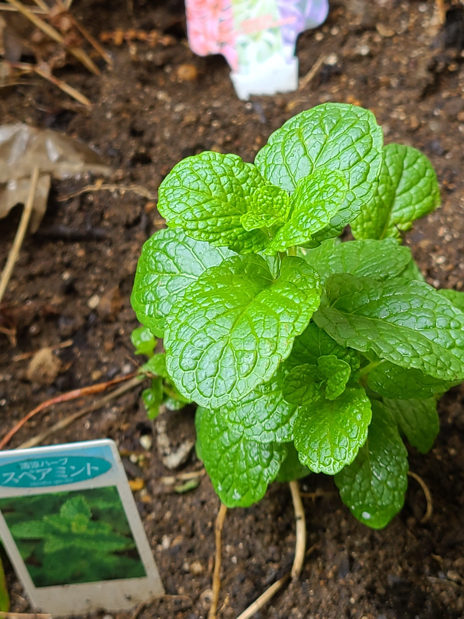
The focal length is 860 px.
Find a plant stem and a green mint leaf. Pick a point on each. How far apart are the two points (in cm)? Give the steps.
Plant stem: at (299, 530), depth ~ 31.7 cm
Green mint leaf: at (237, 327), depth ~ 23.7 cm
Gap across the image ~ 8.0 cm
Depth gap = 31.7 - 23.7 = 8.0 cm
Straight-line distance = sqrt(gap across the image**2 + depth gap**2) = sqrt(8.0**2 + 8.0**2) = 11.3 cm
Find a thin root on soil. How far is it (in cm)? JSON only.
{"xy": [427, 496], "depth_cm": 31.8}
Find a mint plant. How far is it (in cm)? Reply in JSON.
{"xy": [156, 376], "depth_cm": 33.3}
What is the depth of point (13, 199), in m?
0.41
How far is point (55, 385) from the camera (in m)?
0.37
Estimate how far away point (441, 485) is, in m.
0.32
